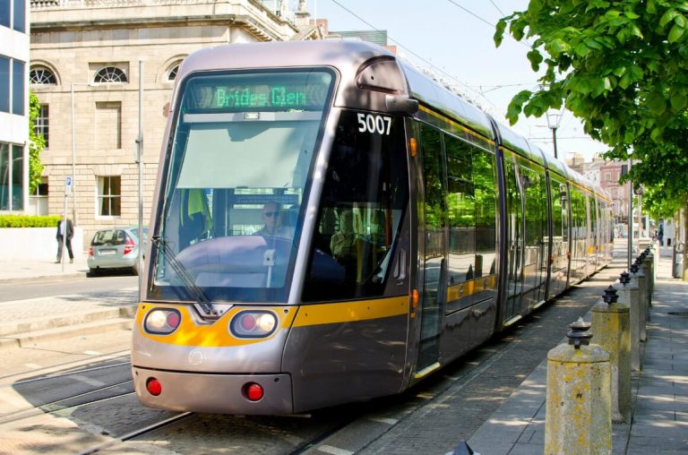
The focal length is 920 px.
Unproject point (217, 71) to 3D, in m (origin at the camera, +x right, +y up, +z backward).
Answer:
(-1.08, 1.34, -7.86)

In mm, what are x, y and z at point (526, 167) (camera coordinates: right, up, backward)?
(3133, 1039, -15789)

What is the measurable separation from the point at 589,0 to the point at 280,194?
9.17ft

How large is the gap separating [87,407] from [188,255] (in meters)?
2.00

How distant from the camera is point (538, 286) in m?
17.2

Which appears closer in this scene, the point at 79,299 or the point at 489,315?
the point at 489,315

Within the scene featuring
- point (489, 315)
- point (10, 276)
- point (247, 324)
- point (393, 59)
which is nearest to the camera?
point (247, 324)

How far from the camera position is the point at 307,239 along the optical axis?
282 inches

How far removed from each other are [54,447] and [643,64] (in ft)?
17.3

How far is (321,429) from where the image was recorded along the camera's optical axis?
7691mm

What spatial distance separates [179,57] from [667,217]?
2951cm

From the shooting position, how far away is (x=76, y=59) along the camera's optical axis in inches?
1987

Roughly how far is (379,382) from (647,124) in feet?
10.1

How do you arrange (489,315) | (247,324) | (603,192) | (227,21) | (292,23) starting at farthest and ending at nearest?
(292,23), (227,21), (603,192), (489,315), (247,324)

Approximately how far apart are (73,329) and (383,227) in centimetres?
765

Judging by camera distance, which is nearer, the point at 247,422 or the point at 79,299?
the point at 247,422

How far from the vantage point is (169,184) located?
7699 mm

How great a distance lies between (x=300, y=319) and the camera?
274 inches

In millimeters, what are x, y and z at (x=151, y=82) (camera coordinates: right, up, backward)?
(-10319, 7769, -49344)

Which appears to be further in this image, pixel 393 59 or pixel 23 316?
pixel 23 316

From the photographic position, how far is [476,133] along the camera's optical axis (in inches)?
462

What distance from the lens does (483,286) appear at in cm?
1162

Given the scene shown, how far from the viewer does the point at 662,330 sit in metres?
15.1
